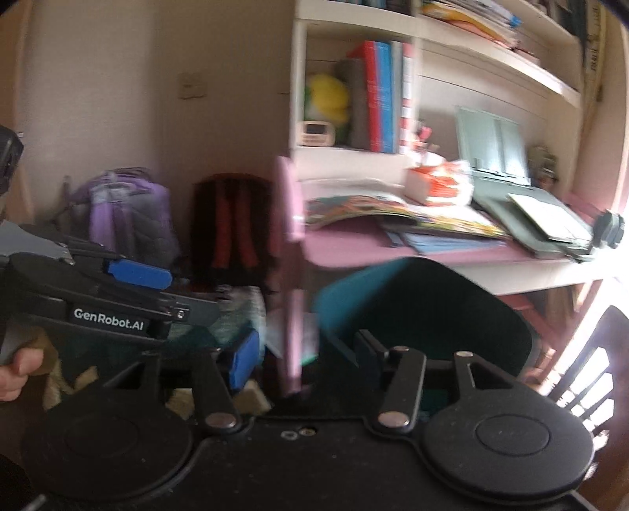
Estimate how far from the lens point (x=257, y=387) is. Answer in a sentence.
Along the camera's viewing axis, point (x=257, y=387) is 0.633 m out.
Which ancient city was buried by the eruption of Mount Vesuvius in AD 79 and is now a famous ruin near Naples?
The city was Pompeii.
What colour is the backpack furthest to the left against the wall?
Purple and grey
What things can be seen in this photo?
A desk, shelves, books, papers, headphones, backpacks, a dark teal bin, a wooden chair, a hand and black gripper parts.
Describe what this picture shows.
A room with a pink and white desk, shelves of books and bags by the wall, seen past black robot gripper parts in the foreground.
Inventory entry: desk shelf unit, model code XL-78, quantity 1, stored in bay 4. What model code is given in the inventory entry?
XL-78
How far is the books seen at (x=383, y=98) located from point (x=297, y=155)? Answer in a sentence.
Measured point to point, the books seen at (x=383, y=98) and point (x=297, y=155) are 0.256 m apart.
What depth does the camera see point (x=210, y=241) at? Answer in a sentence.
The camera is separated from point (x=210, y=241) by 0.861 m.
